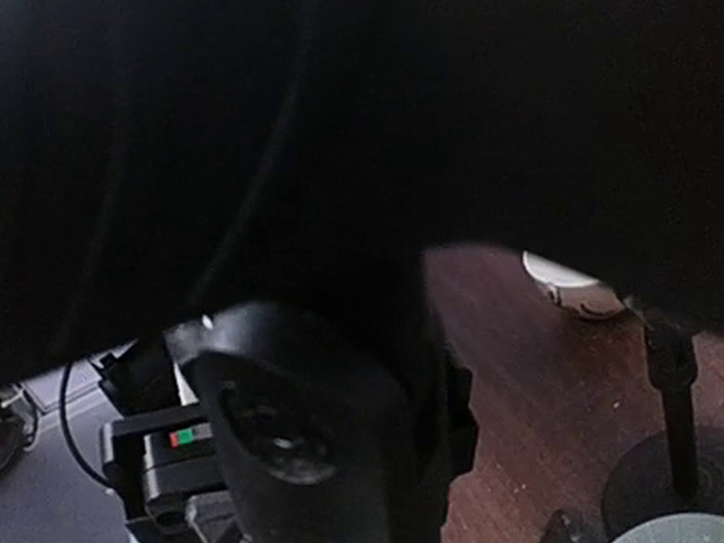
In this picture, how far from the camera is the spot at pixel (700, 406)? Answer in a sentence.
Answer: In camera coordinates, the spot at pixel (700, 406) has a depth of 40.8 centimeters.
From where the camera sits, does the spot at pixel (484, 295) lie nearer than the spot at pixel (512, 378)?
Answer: no
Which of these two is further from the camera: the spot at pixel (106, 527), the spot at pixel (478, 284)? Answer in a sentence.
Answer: Depth comparison of the spot at pixel (106, 527) and the spot at pixel (478, 284): the farther is the spot at pixel (478, 284).
